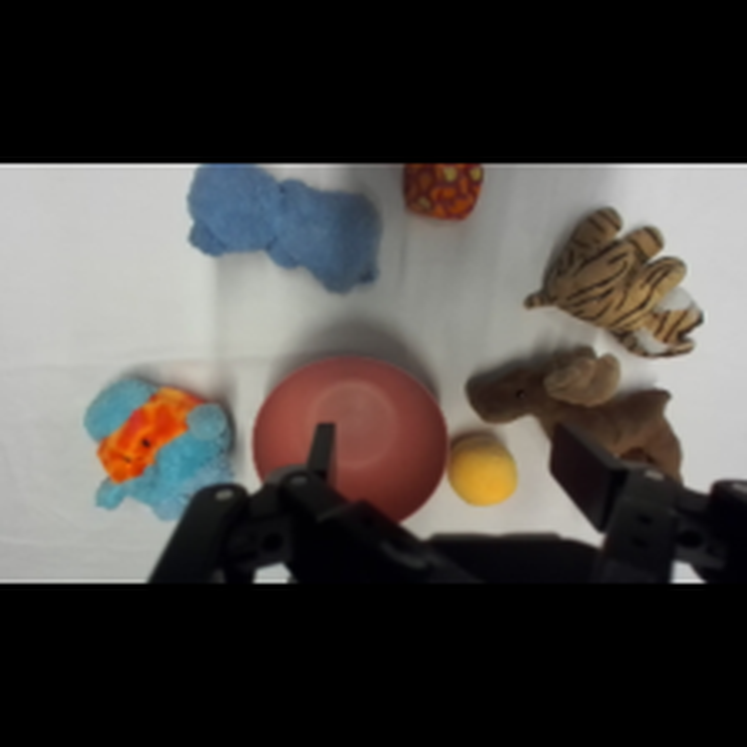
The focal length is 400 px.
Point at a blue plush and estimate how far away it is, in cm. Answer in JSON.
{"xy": [335, 238], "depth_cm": 31.7}
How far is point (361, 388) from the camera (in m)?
0.40
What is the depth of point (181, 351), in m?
0.39
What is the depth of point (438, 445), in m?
0.38
